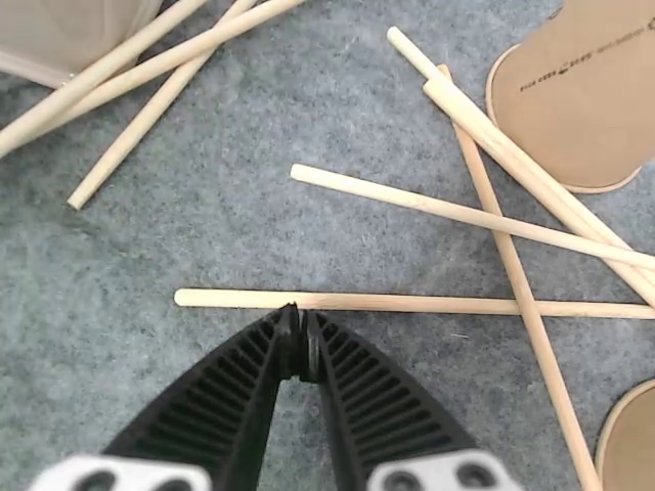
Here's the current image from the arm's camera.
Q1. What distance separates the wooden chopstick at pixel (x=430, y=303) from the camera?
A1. 16.5 cm

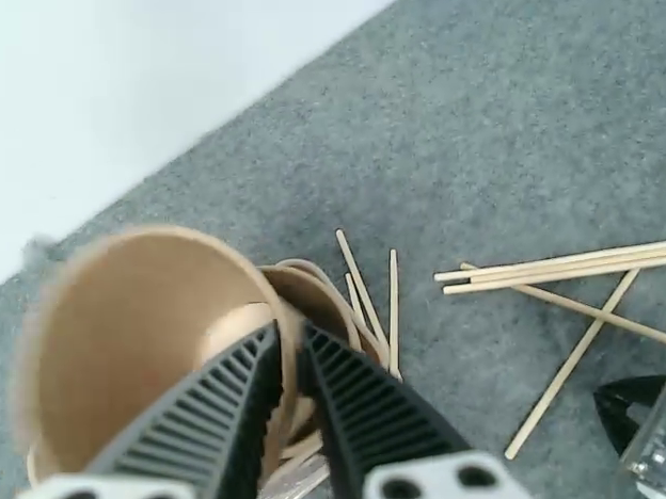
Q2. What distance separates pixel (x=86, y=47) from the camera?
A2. 36.1 cm

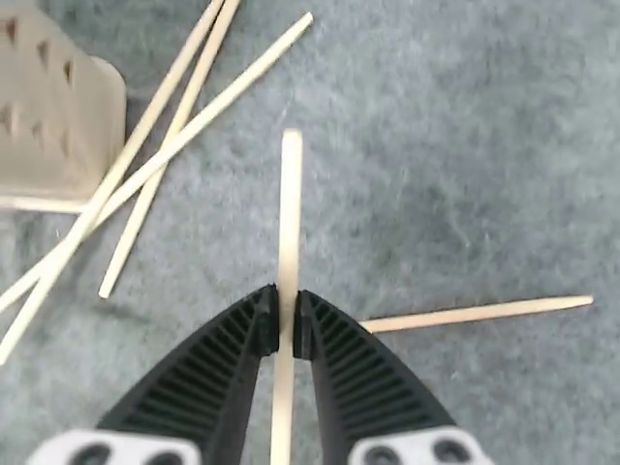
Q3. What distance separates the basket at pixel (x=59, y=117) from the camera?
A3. 15.6 cm

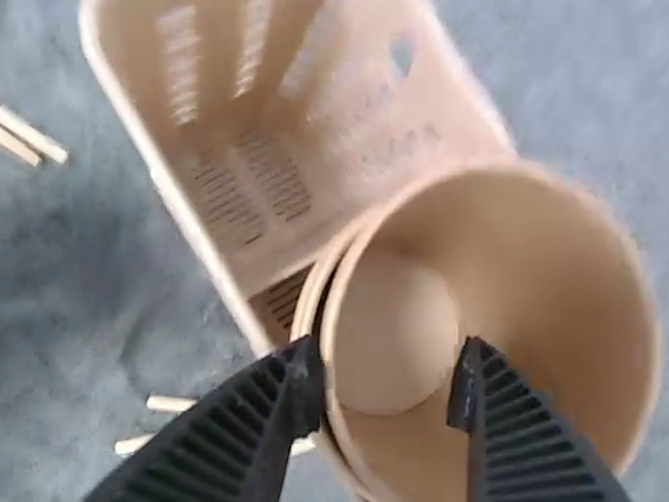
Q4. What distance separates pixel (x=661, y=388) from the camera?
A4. 34.7 cm

